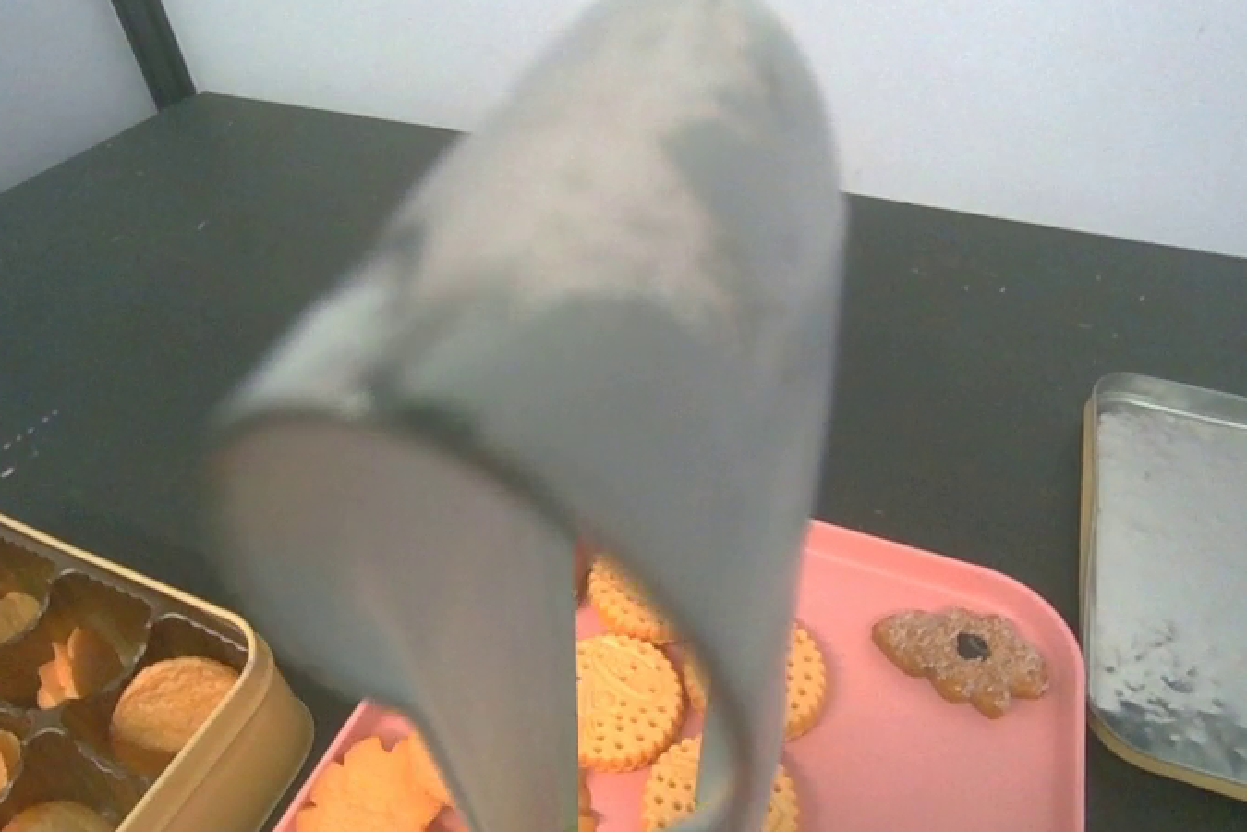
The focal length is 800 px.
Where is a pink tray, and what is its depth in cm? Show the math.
Position in the image: (932, 783)
Endpoints: (831, 692), (1084, 696)
Apparent span = √((1084 - 831)² + (696 - 692)²) = 253 px
Actual span ≈ 8.0 cm
Distance from the camera = focal length × actual span / apparent span = 800 × 8.0 / 253 = 25.3 cm
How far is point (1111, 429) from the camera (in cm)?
35.6
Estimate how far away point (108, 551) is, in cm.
33.6
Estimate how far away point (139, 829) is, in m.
0.203
